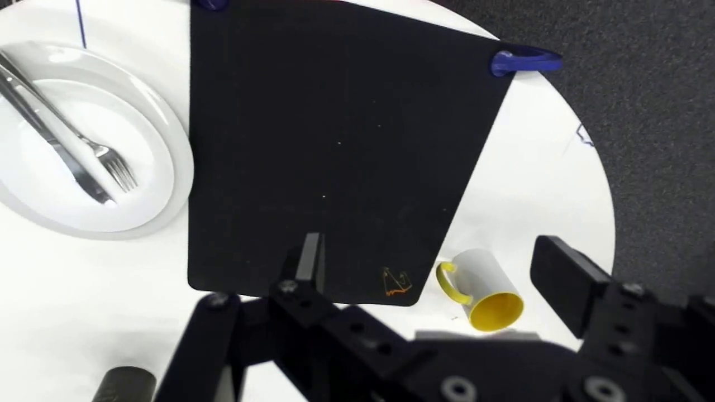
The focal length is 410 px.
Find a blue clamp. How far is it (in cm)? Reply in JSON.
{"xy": [527, 59], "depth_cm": 47.1}
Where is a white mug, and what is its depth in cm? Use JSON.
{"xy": [480, 289], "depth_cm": 57.9}
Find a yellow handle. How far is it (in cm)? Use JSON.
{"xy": [458, 296], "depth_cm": 59.2}
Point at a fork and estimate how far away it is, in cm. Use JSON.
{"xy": [108, 155], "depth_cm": 46.7}
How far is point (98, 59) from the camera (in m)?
0.40
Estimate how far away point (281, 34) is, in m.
0.43
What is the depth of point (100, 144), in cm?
46.0
